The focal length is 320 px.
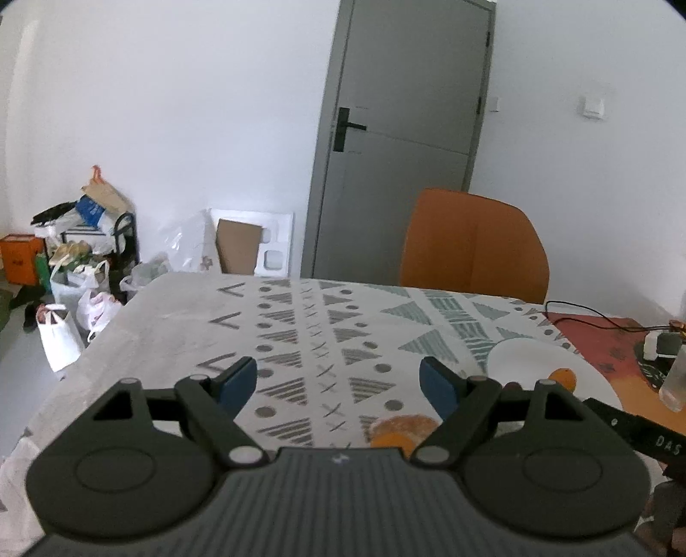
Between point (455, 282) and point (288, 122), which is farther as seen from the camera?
point (288, 122)

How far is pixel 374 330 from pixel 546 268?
0.668 metres

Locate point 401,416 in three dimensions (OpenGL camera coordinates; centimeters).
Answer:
(5.5, -11.7, -26.9)

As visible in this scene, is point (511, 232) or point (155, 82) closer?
point (511, 232)

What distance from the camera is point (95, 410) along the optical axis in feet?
0.214

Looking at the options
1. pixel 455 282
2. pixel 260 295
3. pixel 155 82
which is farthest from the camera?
pixel 155 82

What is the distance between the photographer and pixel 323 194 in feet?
5.378

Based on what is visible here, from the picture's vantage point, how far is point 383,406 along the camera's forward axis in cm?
30.2

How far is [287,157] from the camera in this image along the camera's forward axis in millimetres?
1539

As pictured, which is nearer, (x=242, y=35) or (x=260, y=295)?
(x=260, y=295)

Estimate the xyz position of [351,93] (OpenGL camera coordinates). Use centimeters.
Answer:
(5.6, 98.6, -141.4)

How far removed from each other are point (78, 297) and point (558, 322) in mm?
1836

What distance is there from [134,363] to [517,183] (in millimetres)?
1544

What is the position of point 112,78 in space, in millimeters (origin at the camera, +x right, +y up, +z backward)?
(-1293, 1181, -1156)

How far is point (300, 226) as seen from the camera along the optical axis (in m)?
1.711

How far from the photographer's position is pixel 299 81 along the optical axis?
53.71 inches

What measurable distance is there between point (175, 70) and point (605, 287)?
7.007ft

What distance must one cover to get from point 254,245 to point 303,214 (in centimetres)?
30.9

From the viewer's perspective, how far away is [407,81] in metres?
1.404

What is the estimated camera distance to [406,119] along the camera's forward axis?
1502 mm

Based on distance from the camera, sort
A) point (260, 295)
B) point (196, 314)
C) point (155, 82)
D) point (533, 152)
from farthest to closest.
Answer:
1. point (155, 82)
2. point (533, 152)
3. point (260, 295)
4. point (196, 314)

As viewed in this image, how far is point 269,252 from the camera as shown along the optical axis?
5.624ft

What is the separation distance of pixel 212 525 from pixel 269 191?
5.578ft
